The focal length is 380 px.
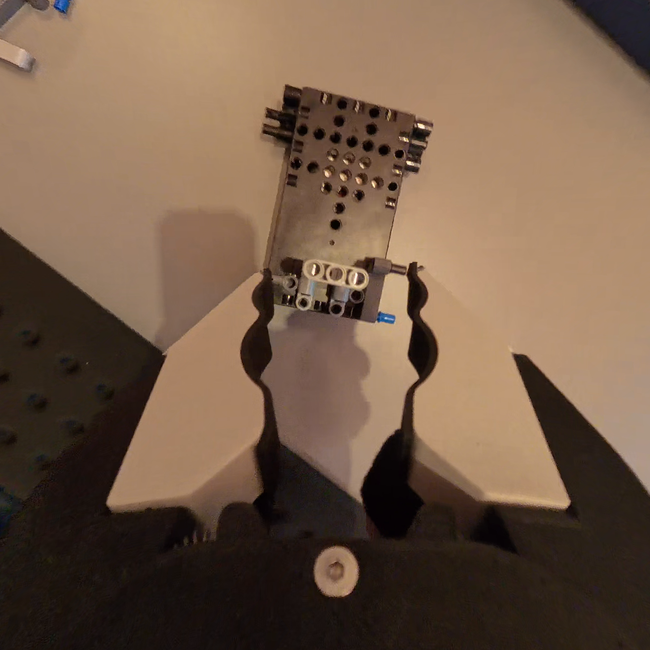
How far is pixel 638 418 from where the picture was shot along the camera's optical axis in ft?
0.768

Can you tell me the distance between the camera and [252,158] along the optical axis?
20.2cm

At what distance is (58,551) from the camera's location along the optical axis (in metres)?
0.058

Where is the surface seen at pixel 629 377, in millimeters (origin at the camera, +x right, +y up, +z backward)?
(190, -32, -230)

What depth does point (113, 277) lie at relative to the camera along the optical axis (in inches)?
8.15

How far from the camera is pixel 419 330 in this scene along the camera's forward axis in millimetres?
104

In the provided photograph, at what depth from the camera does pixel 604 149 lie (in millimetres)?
209

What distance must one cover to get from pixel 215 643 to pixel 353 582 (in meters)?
0.018

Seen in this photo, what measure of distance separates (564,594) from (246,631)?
39mm

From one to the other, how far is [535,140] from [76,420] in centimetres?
28.7

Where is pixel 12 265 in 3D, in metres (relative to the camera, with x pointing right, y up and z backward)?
(-0.152, 0.030, -0.191)

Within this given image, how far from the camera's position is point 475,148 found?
0.676ft

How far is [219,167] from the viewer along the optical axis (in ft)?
0.661

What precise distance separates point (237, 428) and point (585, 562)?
0.059 meters

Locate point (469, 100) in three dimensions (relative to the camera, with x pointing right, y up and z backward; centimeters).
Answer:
(8.1, 12.5, -20.2)

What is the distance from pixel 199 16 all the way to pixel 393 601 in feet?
0.817

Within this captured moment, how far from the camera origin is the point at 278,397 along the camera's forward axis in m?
0.221

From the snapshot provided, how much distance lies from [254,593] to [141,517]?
0.077 ft
